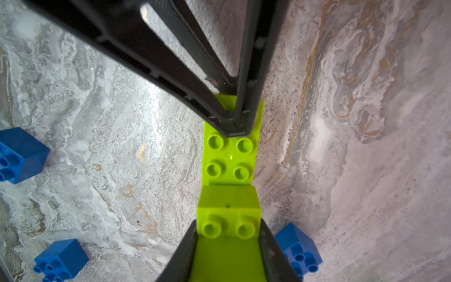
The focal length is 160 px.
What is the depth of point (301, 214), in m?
0.147
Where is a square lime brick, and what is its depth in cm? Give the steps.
Position in the image: (229, 210)
Opposite edges: (197, 211), (260, 212)
Span in the image = √((260 - 197)² + (212 - 211)²) = 63 px
Actual span ≈ 3.2 cm
Depth = focal length · actual span / span in the image = 160 · 3.2 / 63 = 8.1 cm
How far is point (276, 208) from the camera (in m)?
0.148
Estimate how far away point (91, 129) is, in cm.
13.8
